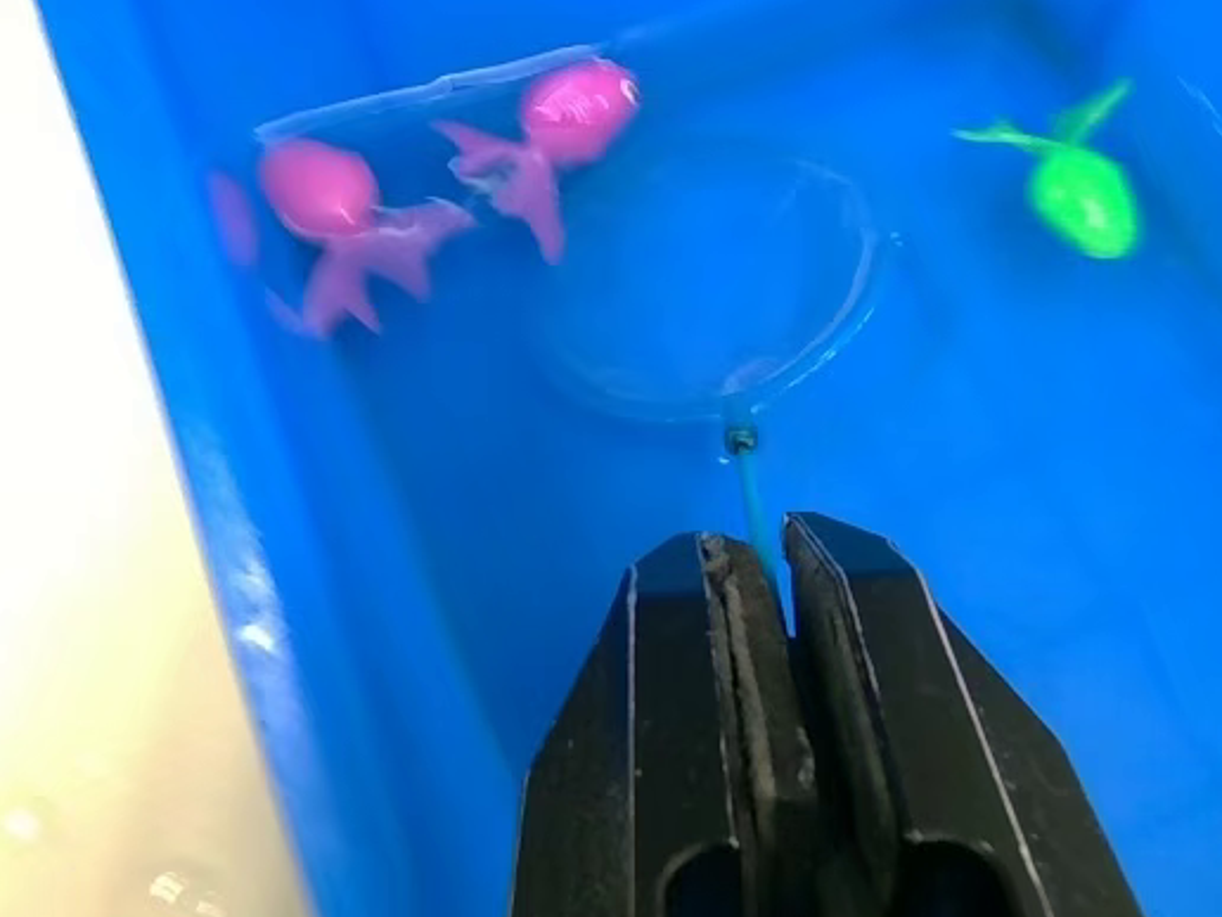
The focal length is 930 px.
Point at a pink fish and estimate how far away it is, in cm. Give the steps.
Pixel: (579, 105)
Edge pixels: (491, 198), (616, 65)
Size in pixels = sqrt((616 - 491)**2 + (198 - 65)**2) = 183 px
Actual size ~ 3.5 cm
Distance = focal length * actual size / size in pixels = 930 * 3.5 / 183 = 17.8 cm
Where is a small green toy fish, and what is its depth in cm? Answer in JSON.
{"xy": [1078, 188], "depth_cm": 16.8}
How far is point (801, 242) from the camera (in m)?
0.174
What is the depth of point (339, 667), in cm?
8.8
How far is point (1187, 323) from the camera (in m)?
0.172
